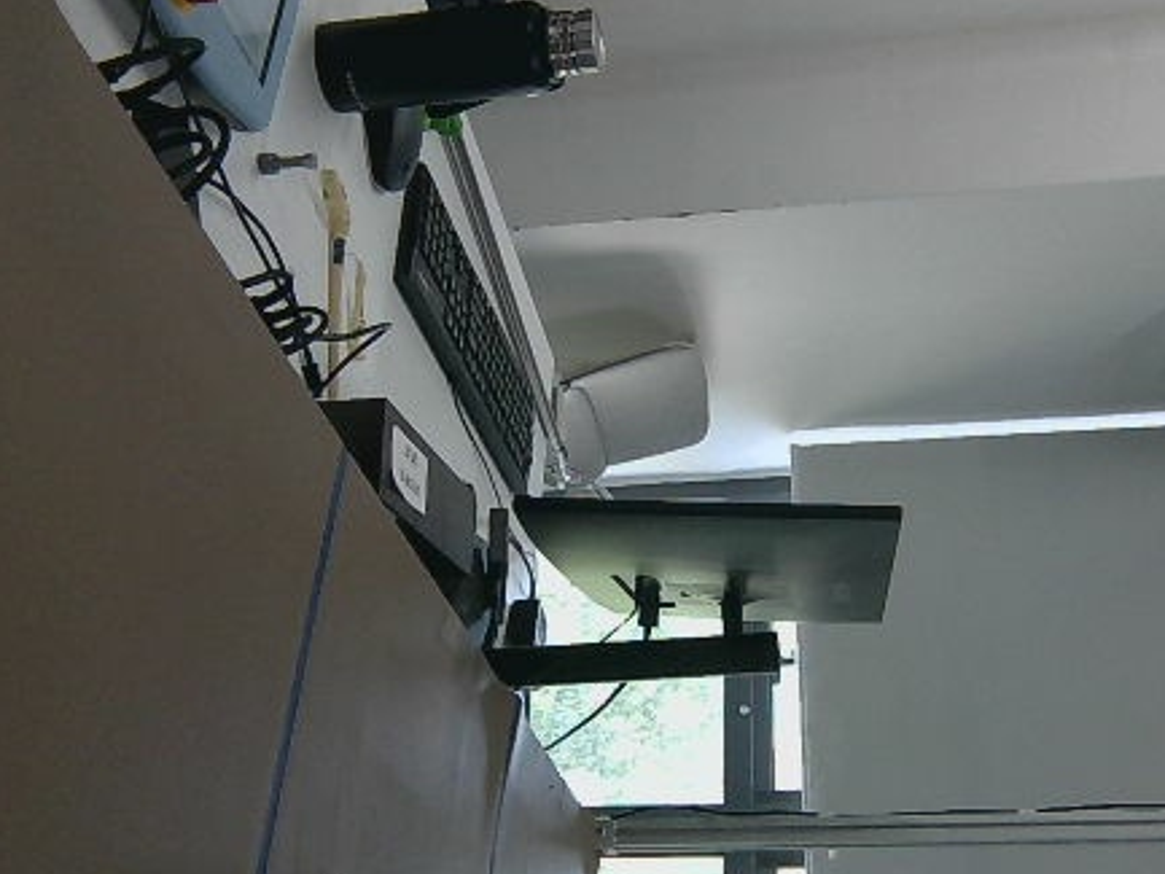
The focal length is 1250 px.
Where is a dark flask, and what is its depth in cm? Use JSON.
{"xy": [445, 55], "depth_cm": 99.1}
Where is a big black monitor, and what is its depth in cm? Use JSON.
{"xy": [738, 563], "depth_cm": 113.2}
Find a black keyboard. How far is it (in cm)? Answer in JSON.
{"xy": [445, 294], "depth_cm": 125.4}
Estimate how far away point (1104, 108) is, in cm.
226.7
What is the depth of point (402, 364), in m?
1.173
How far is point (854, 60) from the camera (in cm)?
239.5
